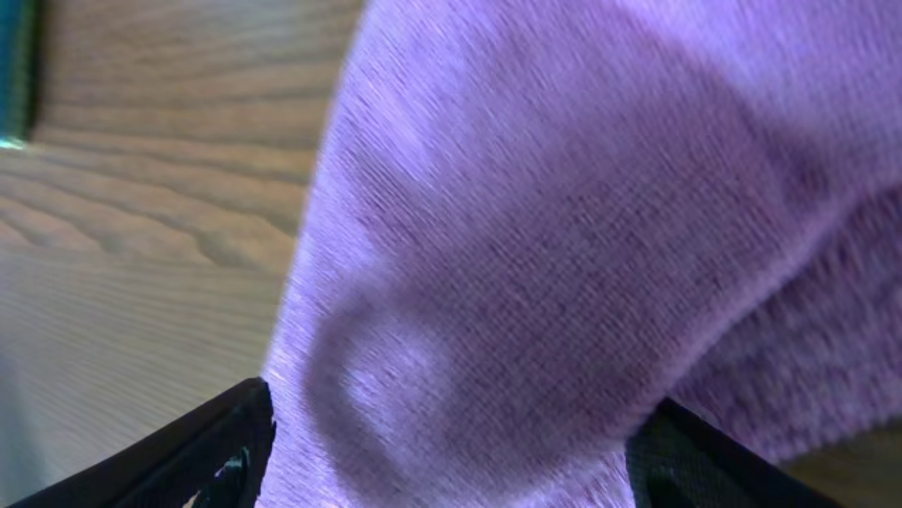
The cloth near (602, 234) left of the gripper? No.
How far back from the lens is the cloth? 10.6 cm.
How far is the cloth from the tool's pointing line, up or down, in the wrist camera image? Up by 3.1 cm.
